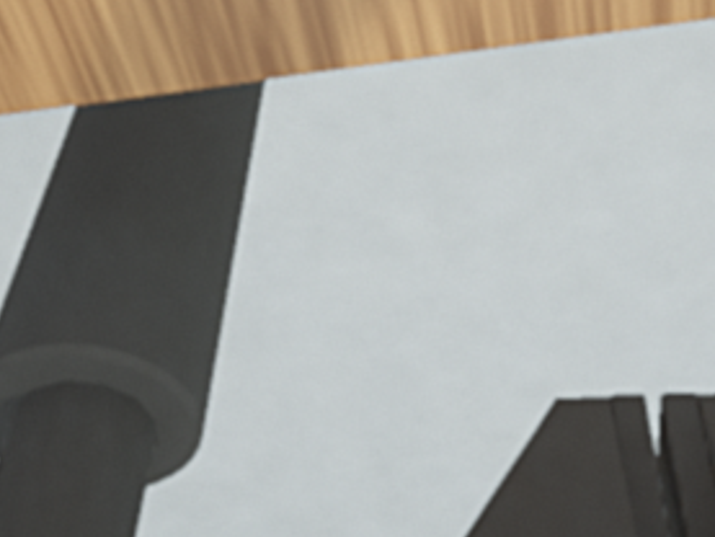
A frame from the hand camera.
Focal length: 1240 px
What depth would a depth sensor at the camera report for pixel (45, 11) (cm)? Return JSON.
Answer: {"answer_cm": 39.4}
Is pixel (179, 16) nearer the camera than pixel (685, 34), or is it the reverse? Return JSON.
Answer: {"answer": "pixel (179, 16)"}
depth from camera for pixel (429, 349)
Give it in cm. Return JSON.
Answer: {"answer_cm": 142.6}
